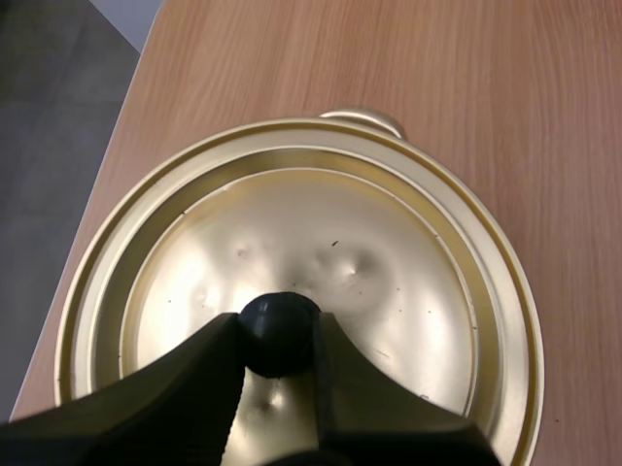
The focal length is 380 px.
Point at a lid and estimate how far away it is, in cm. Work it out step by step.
Pixel: (325, 209)
Edges: (93, 240), (532, 300)
Apparent span = sqrt((532 - 93)^2 + (300 - 240)^2) = 443 px
Real span ≈ 16.3 cm
Distance = focal length * real span / apparent span = 380 * 16.3 / 443 = 14.0 cm
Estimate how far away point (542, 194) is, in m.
0.232
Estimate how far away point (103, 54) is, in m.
1.418
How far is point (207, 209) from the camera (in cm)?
15.7
